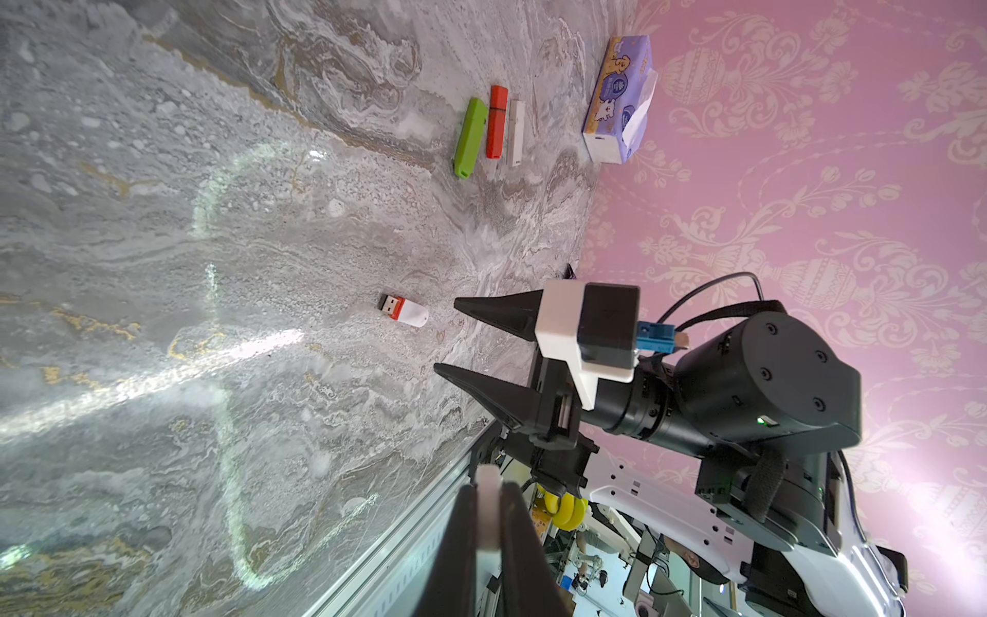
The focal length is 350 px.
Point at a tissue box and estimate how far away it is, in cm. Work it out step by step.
Pixel: (615, 125)
Edges: (594, 90), (648, 107)
Size in pixels = √((648 - 594)² + (107 - 90)²) = 57 px
True size ≈ 8.0 cm
Distance = focal length × true size / size in pixels = 350 × 8.0 / 57 = 49.1 cm
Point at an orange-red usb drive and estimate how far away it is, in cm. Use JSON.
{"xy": [498, 95], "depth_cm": 30.0}
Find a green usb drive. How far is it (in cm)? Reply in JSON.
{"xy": [474, 125], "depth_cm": 28.2}
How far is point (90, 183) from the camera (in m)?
0.120
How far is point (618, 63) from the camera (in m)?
0.493
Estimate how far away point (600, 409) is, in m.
0.235
